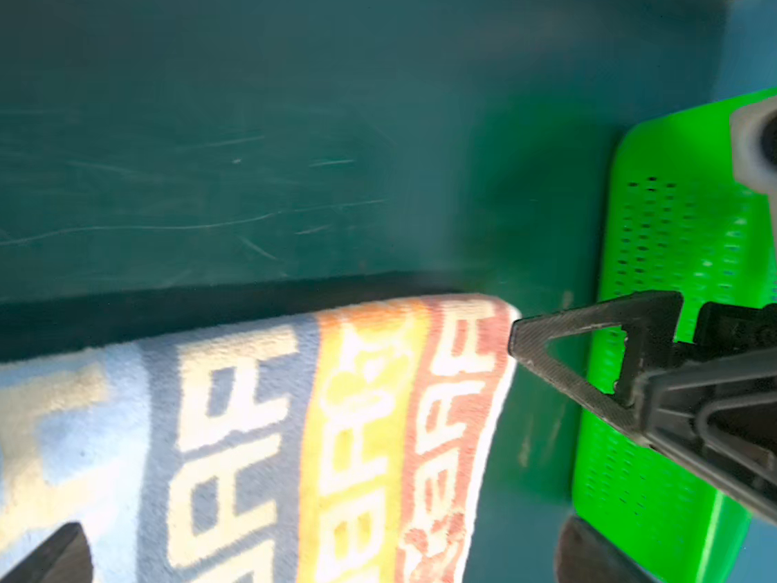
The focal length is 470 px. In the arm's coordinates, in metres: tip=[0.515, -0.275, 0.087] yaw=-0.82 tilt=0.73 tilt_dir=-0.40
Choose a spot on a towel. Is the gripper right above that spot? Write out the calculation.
Towel: at (259, 460)
Where the gripper would land: (193, 394)
Offset right in the image ~ 0.023 m
Offset up in the image ~ -0.031 m
Image right, in the arm's axes = (cos(yaw), sin(yaw)) = (cos(-0.82), sin(-0.82)) = (0.682, -0.731)
Image up, in the arm's axes = (-sin(yaw), cos(yaw)) = (0.731, 0.682)
Move = offset right * image right + offset up * image up = 0.023 * (0.682, -0.731) + (-0.031) * (0.731, 0.682) = (-0.007, -0.038) m
Goal = tip + move = (0.515, -0.275) + (-0.007, -0.038) = (0.508, -0.313) m
Length of the move = sqrt((-0.007)**2 + (-0.038)**2) = 0.039 m
Lined up (within 0.02 m)? 0.039 >= 0.02, so no
